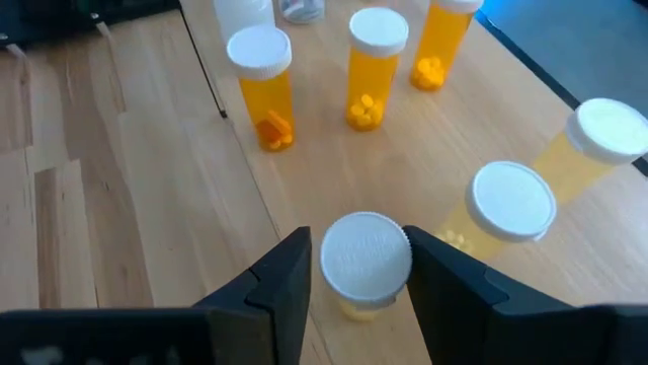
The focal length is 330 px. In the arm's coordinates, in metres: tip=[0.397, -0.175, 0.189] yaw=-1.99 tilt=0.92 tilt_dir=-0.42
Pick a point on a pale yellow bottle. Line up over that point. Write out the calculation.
Pale yellow bottle: at (601, 142)
Spot straight below the gripper: (362, 239)
Gap right in the picture ≈ 0.086 m
Gap up in the picture ≈ 0.032 m
Picture right, in the arm's axes = (cos(yaw), sin(yaw)) = (cos(-1.99), sin(-1.99)) = (-0.407, -0.913)
Picture up, in the arm's axes = (-sin(yaw), cos(yaw)) = (0.913, -0.407)
Move = gap right × picture right + gap up × picture up = 0.086 × (-0.407, -0.913) + 0.032 × (0.913, -0.407) = (-0.006, -0.092) m
Goal = tip + move = (0.397, -0.175) + (-0.006, -0.092) = (0.391, -0.267) m
Length of the move = √((-0.006)² + (-0.092)²) = 0.092 m
Already lined up (within 0.02 m)? 0.092 ≥ 0.02, so no
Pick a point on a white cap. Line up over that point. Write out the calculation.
White cap: at (379, 28)
Spot straight below the gripper: (362, 239)
Gap right in the picture ≈ 0.009 m
Gap up in the picture ≈ 0.092 m
Picture right, in the arm's axes = (cos(yaw), sin(yaw)) = (cos(-1.99), sin(-1.99)) = (-0.407, -0.913)
Picture up, in the arm's axes = (-sin(yaw), cos(yaw)) = (0.913, -0.407)
Move = gap right × picture right + gap up × picture up = 0.009 × (-0.407, -0.913) + 0.092 × (0.913, -0.407) = (0.080, -0.046) m
Goal = tip + move = (0.397, -0.175) + (0.080, -0.046) = (0.477, -0.221) m
Length of the move = √(0.080² + (-0.046)²) = 0.092 m
Already lined up (within 0.02 m)? 0.092 ≥ 0.02, so no
